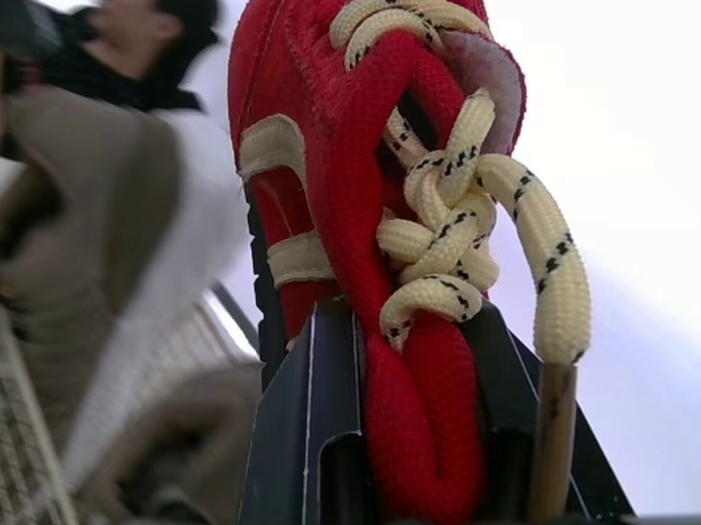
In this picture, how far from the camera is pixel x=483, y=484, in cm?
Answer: I'd say 6.0 cm.
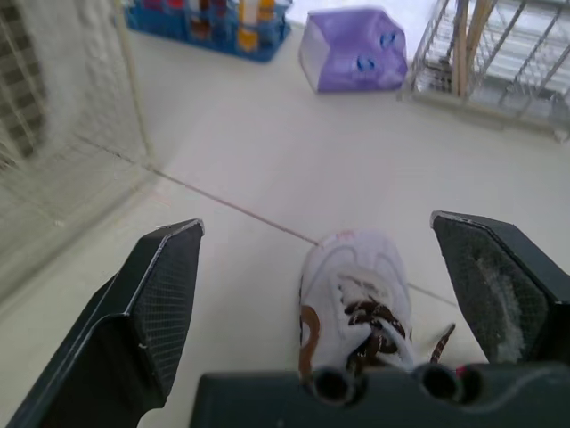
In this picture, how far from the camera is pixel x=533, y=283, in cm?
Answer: I'd say 6.2 cm.
